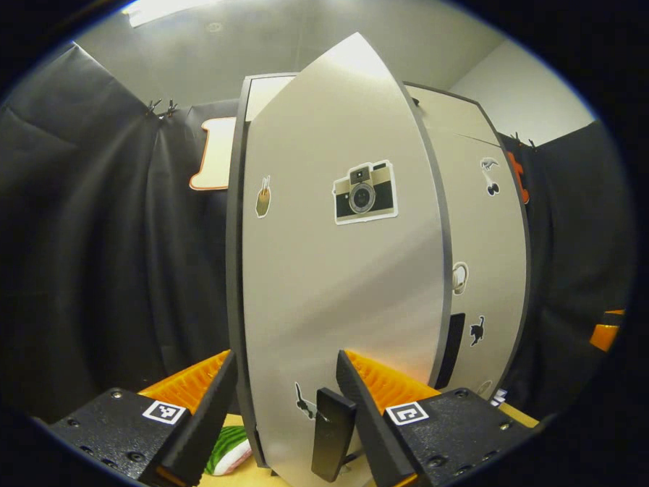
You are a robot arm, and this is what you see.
**How far does the camera sit from the point at <133, 259>?**
Roughly 46.8 cm.

**Looking from the camera, how much further away is the point at <103, 171> than the point at <467, 262>?**
Looks like 5.9 cm.

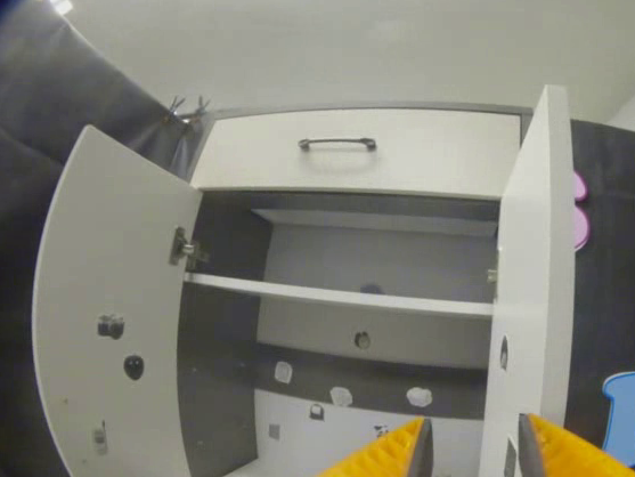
**How far does the camera sit from the point at <628, 333>?**
Roughly 52.9 cm.

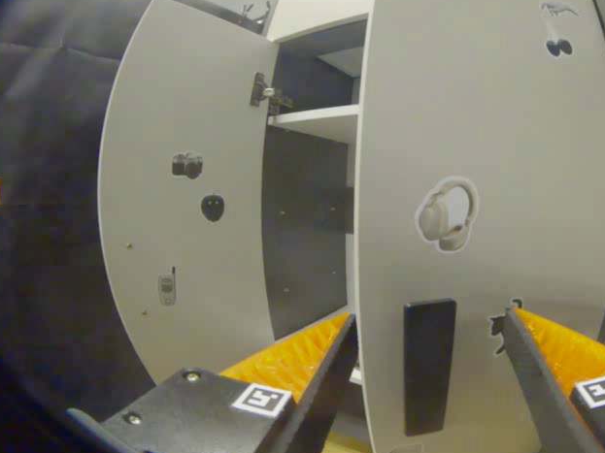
**How far does the camera sit from the point at <224, 220>?**
Roughly 46.3 cm.

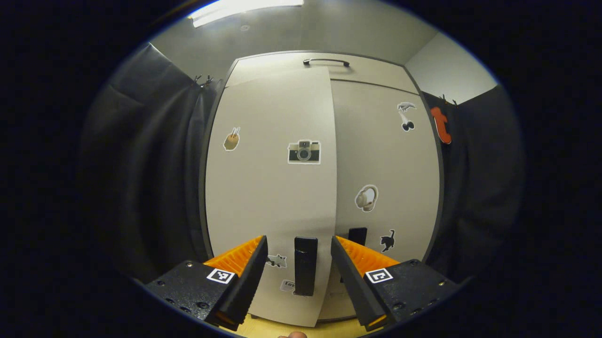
**How far does the camera sit from the point at <190, 224>?**
Roughly 53.3 cm.

